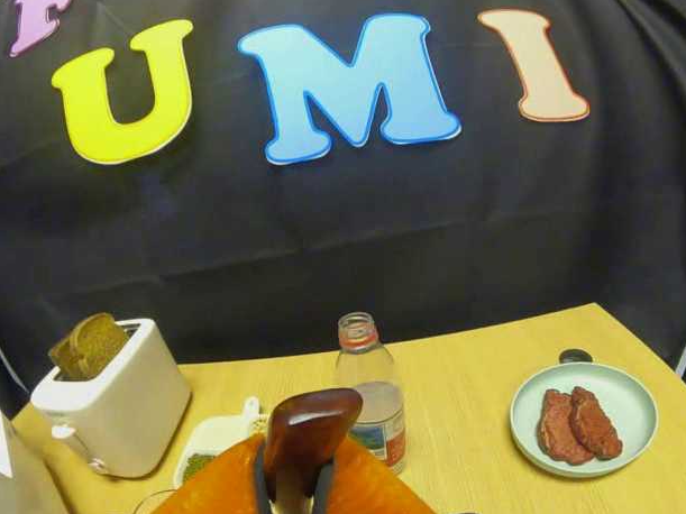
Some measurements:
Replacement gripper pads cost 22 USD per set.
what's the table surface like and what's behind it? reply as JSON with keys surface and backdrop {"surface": "light wood-look tabletop", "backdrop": "black cloth with colored letters"}
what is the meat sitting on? The two pieces of meat are in a pale green round pan or dish.
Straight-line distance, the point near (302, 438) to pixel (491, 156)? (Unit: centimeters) ~65.2 cm
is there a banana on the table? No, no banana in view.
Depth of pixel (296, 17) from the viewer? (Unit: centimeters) ~54.1 cm
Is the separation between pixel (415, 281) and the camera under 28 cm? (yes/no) no
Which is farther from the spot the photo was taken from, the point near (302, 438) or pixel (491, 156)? pixel (491, 156)
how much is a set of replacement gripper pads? A set of replacement gripper pads costs 22 USD.
